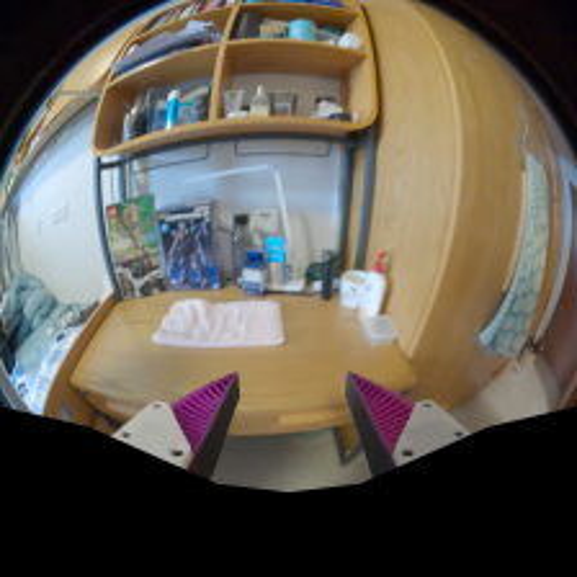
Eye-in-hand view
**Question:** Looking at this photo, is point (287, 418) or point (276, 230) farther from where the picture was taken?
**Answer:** point (276, 230)

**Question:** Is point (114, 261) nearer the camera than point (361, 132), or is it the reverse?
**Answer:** point (361, 132)

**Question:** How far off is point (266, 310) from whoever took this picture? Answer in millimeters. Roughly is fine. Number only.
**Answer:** 655

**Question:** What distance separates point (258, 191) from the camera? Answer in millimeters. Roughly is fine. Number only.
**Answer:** 788

